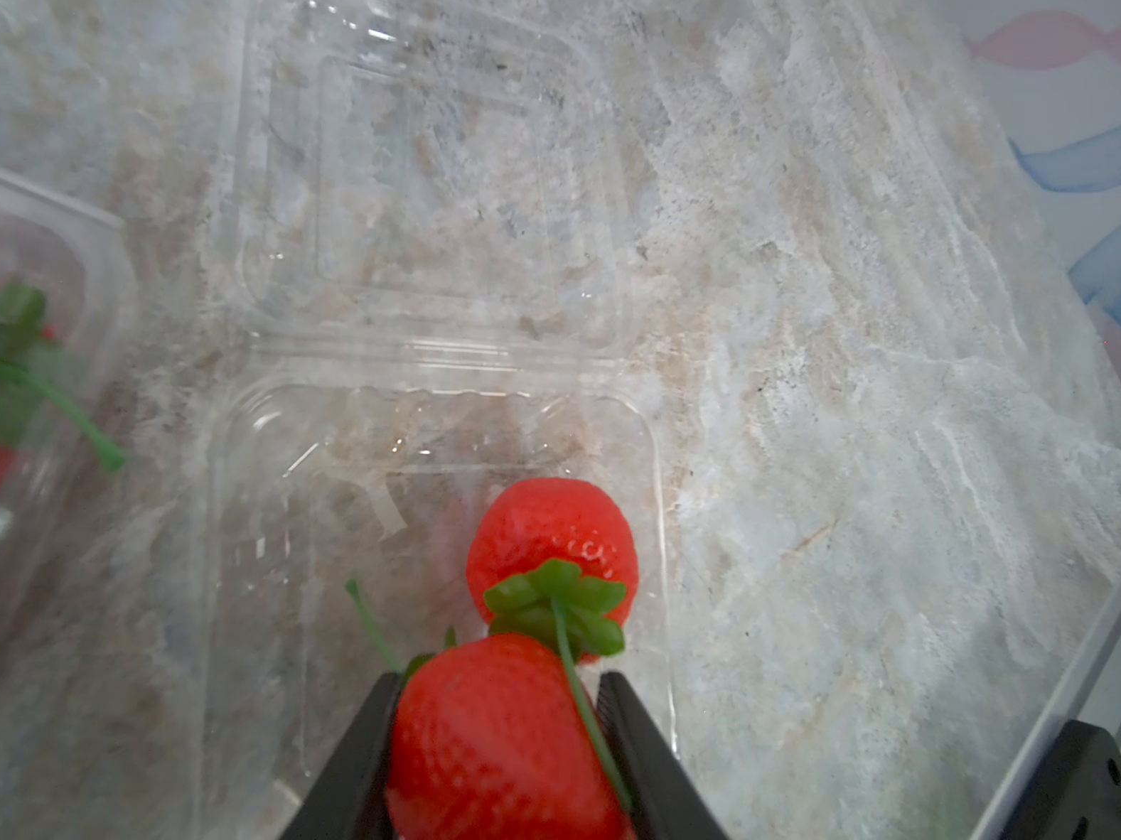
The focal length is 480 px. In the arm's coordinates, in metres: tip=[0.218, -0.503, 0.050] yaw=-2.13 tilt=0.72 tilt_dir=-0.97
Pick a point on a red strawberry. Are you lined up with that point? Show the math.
Red strawberry: pixel (495, 770)
Spot straight below the gripper: (501, 691)
Offset right in the picture ≈ -0.010 m
Offset up in the picture ≈ -0.001 m
Picture right, in the arm's axes = (cos(yaw), sin(yaw)) = (cos(-2.13), sin(-2.13)) = (-0.531, -0.848)
Picture up, in the arm's axes = (-sin(yaw), cos(yaw)) = (0.848, -0.531)
Move = offset right × picture right + offset up × picture up = -0.010 × (-0.531, -0.848) + (-0.001) × (0.848, -0.531) = (0.004, 0.009) m
Target = tip + move = (0.218, -0.503) + (0.004, 0.009) = (0.222, -0.494) m
Distance to move = √(0.004² + 0.009²) = 0.010 m
Lined up (within 0.02 m)? 0.010 < 0.02, so yes
